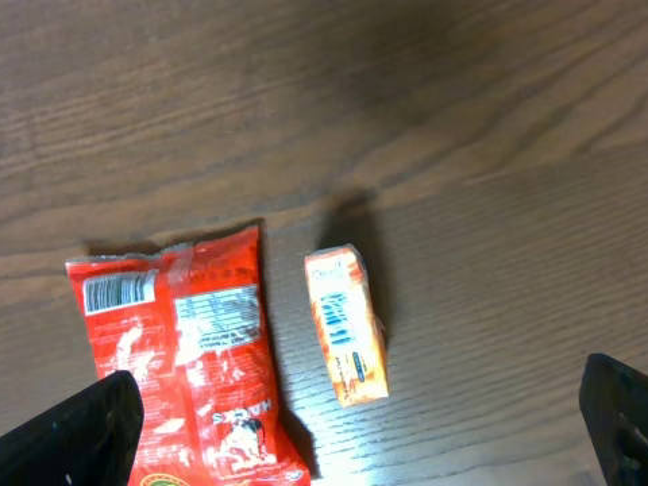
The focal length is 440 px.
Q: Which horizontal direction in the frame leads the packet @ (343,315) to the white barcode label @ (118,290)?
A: left
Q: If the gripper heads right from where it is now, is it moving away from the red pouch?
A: yes
